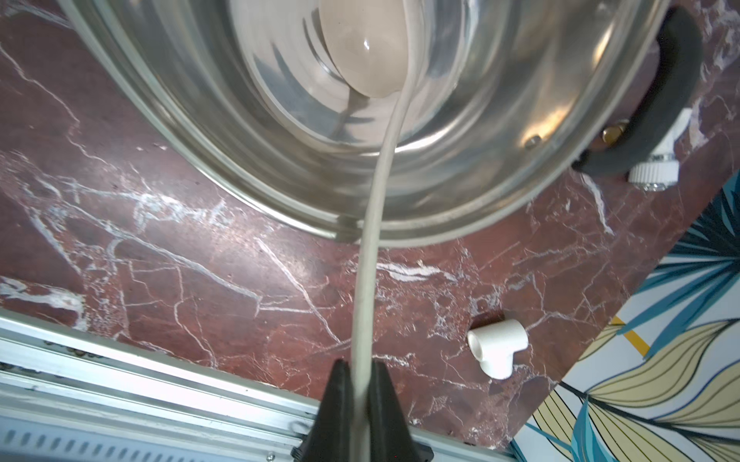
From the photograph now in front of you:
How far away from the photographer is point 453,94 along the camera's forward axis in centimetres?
22.2

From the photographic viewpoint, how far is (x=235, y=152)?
12.2cm

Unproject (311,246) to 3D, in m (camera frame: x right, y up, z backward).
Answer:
(-0.050, -0.018, -0.250)

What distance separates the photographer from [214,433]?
0.943ft

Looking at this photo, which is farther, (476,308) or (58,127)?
(476,308)

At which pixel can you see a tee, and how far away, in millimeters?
(498, 350), 312 millimeters

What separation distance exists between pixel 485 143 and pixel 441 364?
0.916 ft

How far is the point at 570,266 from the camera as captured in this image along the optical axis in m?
0.35

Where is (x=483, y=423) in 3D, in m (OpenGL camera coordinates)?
(0.189, -0.290, -0.410)

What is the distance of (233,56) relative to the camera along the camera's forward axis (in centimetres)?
17.8

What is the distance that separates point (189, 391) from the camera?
0.27m

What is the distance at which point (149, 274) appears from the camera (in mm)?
223

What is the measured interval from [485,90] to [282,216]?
0.601ft

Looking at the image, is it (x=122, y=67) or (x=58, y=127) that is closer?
(x=122, y=67)

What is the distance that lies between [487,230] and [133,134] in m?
0.33

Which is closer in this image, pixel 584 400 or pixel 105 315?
pixel 105 315

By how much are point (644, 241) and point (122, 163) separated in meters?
0.61

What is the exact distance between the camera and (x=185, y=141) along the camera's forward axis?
10.0 centimetres
